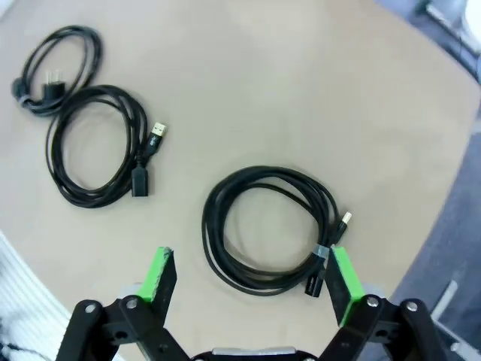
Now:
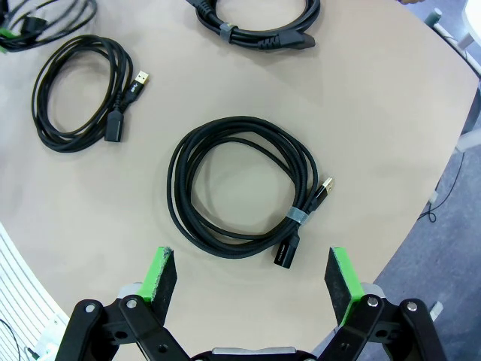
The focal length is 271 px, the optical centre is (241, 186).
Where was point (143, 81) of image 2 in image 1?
[160, 133]
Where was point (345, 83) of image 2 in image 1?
[355, 117]
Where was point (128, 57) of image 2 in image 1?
[141, 108]
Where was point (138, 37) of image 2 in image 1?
[147, 84]
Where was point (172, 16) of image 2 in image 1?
[178, 59]
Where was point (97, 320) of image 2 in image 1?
on the gripper
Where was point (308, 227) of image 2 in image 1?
hidden
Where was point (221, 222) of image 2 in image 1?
[253, 263]
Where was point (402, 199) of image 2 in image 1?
[413, 221]
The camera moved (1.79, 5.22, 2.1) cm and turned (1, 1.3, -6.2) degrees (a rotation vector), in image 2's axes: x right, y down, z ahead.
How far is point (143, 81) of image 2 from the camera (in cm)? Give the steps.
Match in image 1: (160, 133)
Lens distortion: too large to triangulate
Depth ≈ 27.0 cm
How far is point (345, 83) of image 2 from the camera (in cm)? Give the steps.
Match in image 1: (355, 117)
Lens distortion: too large to triangulate
Depth ≈ 26.4 cm
